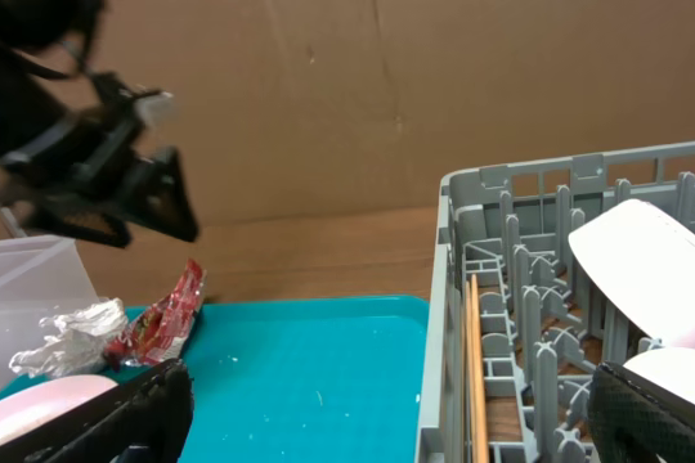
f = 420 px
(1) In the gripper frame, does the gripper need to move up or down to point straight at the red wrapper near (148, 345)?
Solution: Down.
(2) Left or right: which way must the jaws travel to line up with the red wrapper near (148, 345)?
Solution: Left.
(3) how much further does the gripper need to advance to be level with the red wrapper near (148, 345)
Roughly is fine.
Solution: About 10 inches.
